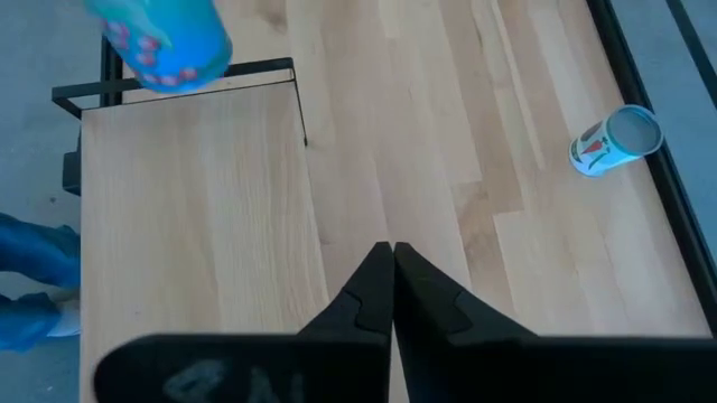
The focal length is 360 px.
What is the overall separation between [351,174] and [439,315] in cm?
42.5

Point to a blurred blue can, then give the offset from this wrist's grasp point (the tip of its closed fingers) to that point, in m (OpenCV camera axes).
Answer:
[163,45], offset (-0.122, -0.108, 0.099)

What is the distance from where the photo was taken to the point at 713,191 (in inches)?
57.25

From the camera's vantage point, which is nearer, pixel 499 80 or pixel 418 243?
pixel 418 243

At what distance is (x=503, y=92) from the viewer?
0.530m

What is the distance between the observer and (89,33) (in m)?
1.375

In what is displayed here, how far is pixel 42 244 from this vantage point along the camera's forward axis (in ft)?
3.069

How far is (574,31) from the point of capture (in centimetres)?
56.3

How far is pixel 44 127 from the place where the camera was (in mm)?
1278

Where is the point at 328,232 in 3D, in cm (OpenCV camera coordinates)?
(-3.5, 4.1, 46.5)

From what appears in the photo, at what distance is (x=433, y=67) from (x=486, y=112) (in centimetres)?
10.3

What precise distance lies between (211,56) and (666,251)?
0.587m

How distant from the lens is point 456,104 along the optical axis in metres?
0.521

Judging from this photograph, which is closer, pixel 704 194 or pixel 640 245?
pixel 640 245

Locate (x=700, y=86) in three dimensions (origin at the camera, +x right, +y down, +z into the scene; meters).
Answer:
(1.510, -0.498, 1.577)

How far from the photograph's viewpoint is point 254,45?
1.737ft

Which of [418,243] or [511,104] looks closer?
[418,243]

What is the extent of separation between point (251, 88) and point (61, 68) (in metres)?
1.458
